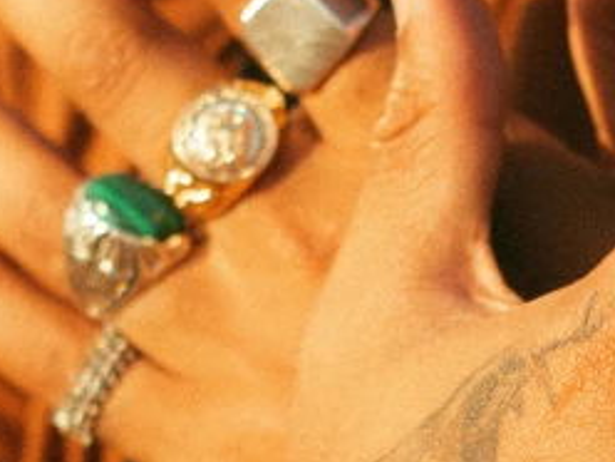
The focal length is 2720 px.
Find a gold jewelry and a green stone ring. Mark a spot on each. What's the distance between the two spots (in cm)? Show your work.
Gold jewelry: pixel (224, 145), depth ≈ 42.5 cm
Green stone ring: pixel (120, 242), depth ≈ 42.9 cm
Gap across the image ≈ 2.2 cm
Depth gap = 42.9 − 42.5 = 0.4 cm
Distance = √(gap across the image² + depth gap²) = √(2.2² + 0.4²) = 2.2 cm
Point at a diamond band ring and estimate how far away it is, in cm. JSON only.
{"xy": [95, 386], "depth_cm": 43.8}
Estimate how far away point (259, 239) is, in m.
0.42
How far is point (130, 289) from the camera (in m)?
0.43
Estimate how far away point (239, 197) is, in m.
0.43
